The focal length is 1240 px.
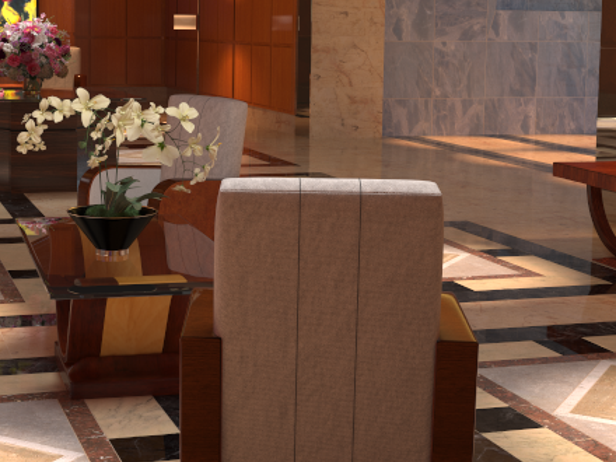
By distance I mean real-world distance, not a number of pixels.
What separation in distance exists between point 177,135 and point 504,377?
229 centimetres

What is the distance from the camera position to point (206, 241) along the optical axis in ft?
15.9

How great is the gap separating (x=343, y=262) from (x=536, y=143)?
11.7m

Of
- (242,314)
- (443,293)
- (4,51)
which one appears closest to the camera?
(242,314)

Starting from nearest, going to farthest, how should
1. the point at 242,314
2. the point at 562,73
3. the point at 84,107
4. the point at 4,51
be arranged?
1. the point at 242,314
2. the point at 84,107
3. the point at 4,51
4. the point at 562,73

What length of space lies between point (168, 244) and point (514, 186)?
620cm

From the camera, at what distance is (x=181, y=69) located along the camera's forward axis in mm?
19680

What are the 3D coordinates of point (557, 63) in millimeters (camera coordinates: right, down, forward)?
(3086, -2084, 15593)

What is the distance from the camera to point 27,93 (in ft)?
32.7

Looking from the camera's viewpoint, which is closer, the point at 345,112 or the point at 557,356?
the point at 557,356

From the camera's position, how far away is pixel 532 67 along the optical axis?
50.8 ft

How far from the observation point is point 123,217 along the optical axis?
4.38m

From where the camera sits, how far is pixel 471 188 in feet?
34.1

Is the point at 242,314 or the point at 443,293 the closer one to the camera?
the point at 242,314

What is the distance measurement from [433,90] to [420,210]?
481 inches

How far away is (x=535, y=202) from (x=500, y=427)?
18.2 feet

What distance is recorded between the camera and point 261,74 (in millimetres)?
15893

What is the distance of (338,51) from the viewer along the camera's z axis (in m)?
14.4

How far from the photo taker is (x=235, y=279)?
305 cm

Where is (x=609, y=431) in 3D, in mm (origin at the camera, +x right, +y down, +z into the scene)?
(996, 662, 4285)

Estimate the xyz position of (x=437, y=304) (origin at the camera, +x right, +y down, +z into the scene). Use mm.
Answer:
(313, 177, 3088)

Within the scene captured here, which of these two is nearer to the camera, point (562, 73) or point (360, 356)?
point (360, 356)

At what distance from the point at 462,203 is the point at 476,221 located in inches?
33.8
